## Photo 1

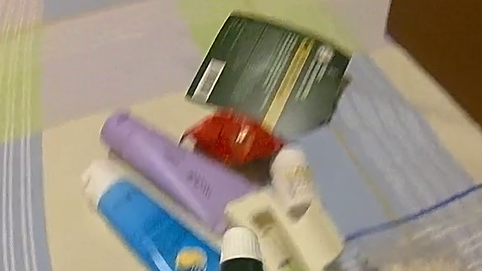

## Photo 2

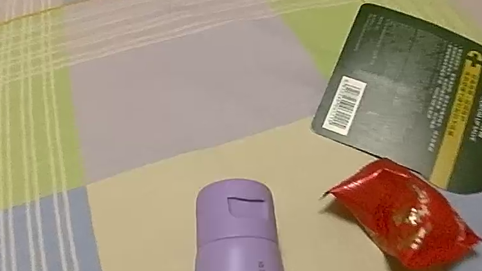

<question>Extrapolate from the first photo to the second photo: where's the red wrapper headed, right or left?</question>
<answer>right</answer>
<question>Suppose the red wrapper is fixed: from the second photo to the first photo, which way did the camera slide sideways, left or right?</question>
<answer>right</answer>
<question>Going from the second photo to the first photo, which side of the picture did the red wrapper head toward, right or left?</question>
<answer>left</answer>
